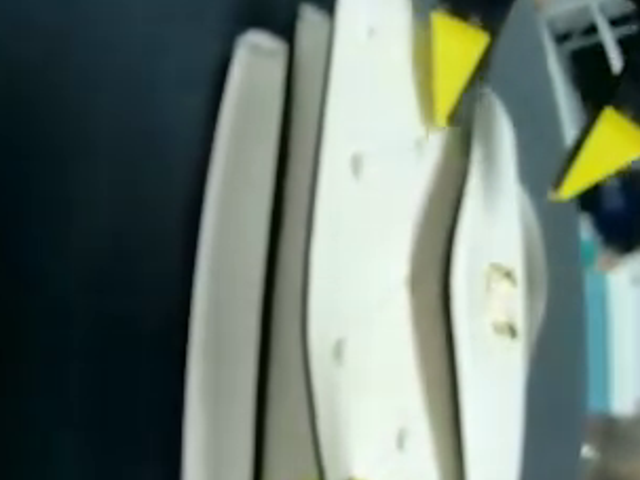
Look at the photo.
the camera and the bag seen at (374,212) less than 0.2 meters apart? Return JSON. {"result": true}
Could you check which is nearer to the camera, pixel (569,309) or pixel (457,349)? Return JSON. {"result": "pixel (457,349)"}
For the log: distance between pixel (68,64) and the bag seen at (374,212) in m? Round it. Return JSON. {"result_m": 0.11}
Guess how far pixel (482,453) is from the lens. Measure in m. Round it. Return JSON. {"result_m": 0.13}
which one is more distant pixel (522,146) or pixel (123,267)
Return JSON. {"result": "pixel (522,146)"}
How far is pixel (68,64) from me, looking through this camera in m? Round it. Return JSON. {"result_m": 0.12}
